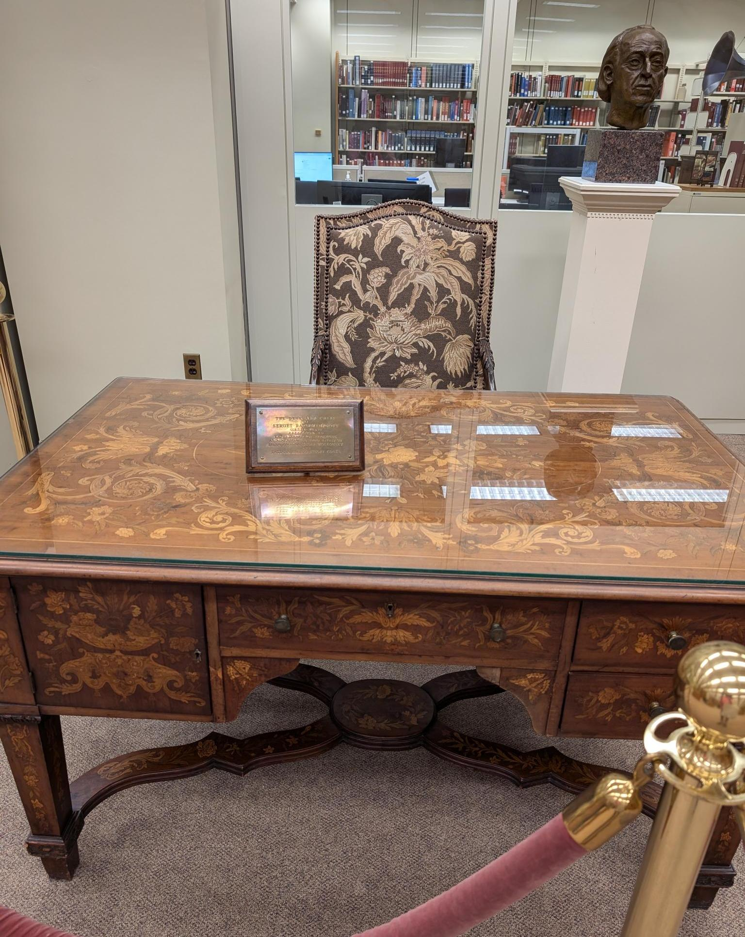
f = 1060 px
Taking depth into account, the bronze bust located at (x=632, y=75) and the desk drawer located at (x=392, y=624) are 2.01 m apart.
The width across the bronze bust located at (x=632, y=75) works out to 0.19 m.
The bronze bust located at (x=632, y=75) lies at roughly 3.24 m from the camera.
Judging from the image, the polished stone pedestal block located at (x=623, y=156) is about 0.24 m long.
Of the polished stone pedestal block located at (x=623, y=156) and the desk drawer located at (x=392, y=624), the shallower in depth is the desk drawer.
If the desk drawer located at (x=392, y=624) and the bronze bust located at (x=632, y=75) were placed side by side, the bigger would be the desk drawer.
